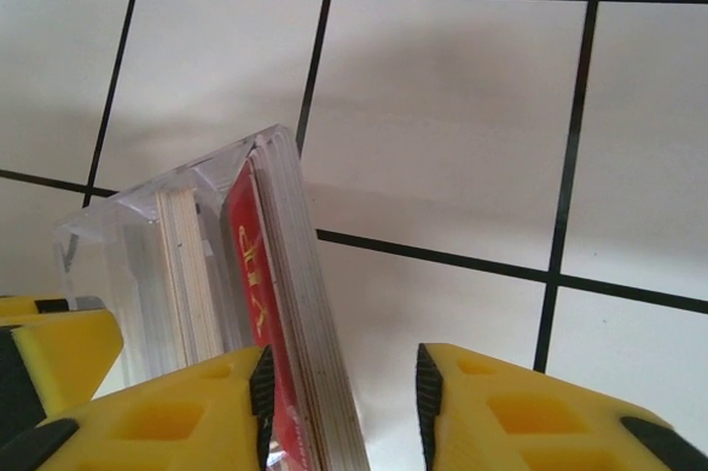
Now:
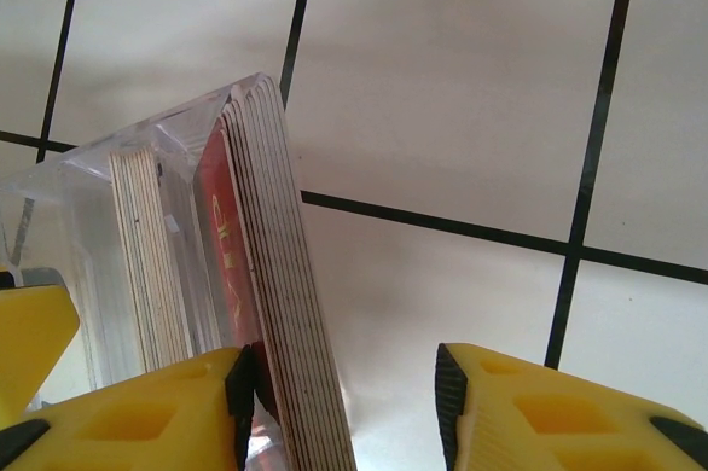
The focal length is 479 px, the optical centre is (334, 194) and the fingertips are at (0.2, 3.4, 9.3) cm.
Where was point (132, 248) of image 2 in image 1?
[176, 268]
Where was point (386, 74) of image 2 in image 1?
[387, 125]
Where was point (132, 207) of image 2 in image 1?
[176, 233]
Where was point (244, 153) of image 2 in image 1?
[268, 188]
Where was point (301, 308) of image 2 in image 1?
[316, 316]
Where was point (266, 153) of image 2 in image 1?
[285, 189]
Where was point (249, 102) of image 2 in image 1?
[270, 147]
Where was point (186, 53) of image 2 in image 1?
[214, 109]
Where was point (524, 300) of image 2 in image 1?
[512, 323]
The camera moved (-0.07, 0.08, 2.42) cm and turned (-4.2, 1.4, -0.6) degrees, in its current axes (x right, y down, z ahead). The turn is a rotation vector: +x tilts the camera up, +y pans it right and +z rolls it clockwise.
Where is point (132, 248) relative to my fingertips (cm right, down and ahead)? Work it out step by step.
In image 1: (176, 268)
Lens distortion: small
With the camera's turn undone = (176, 268) rotated by (4.2, -1.4, 0.6) degrees = (164, 231)
Parallax in x = 164 - 132 = 32 px
Pixels from centre = 164 - 334 = -170 px
Depth = (focal length * move right - pixels from centre * move ahead) / parallax = (479 * (-0.07) - (-170) * 2.42) / 32 = (-33.53 - (-411.4)) / 32 = 377.87 / 32 = 11.8 cm
Right of the camera = (x - centre x) * depth / focal length = (132 - 334) * 11.8 / 479 = -5.0 cm
Down from the camera = (y - centre y) * depth / focal length = (248 - 194) * 11.8 / 479 = 1.3 cm
Offset = (right, down, depth) - fingertips = (-5.0, 1.3, 11.8) - (0.2, 3.4, 9.3) = (-5.2, -2.1, 2.5) cm
Between the fingers? no
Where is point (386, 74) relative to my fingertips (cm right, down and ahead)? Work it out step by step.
In image 1: (387, 125)
Lens distortion: small, but there's too little parallax to triangulate reliably
Depth: about 15.6 cm
Right of the camera = (x - centre x) * depth / focal length = (386 - 334) * 15.6 / 479 = 1.7 cm
Down from the camera = (y - centre y) * depth / focal length = (74 - 194) * 15.6 / 479 = -3.9 cm
Offset = (right, down, depth) - fingertips = (1.7, -3.9, 15.6) - (0.2, 3.4, 9.3) = (1.5, -7.3, 6.3) cm
Between the fingers? no
